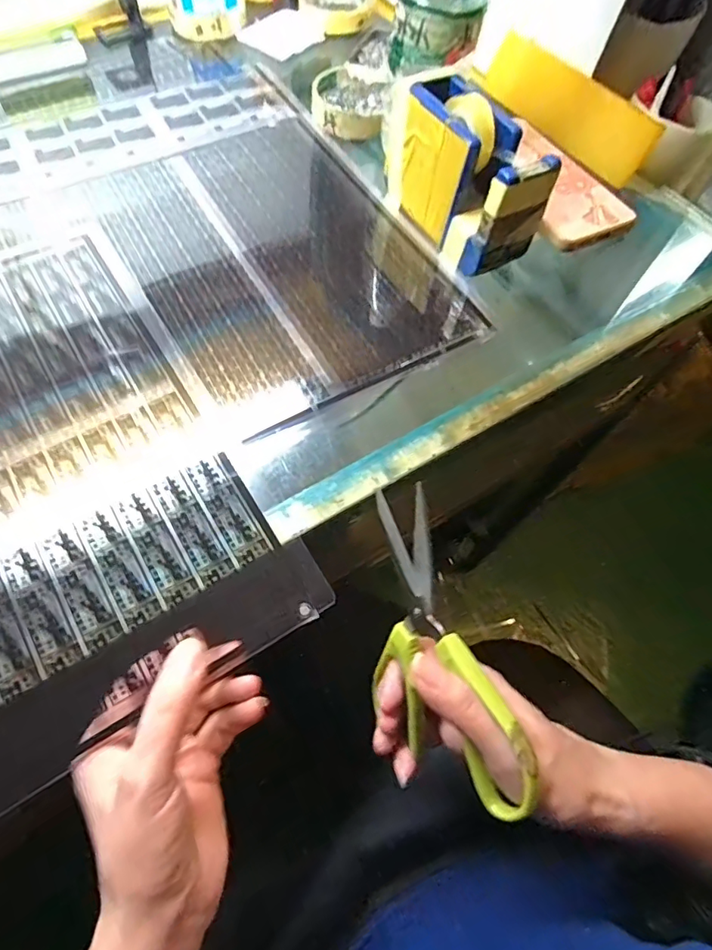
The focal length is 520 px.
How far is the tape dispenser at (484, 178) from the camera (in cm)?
37.5
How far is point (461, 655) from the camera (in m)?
0.267
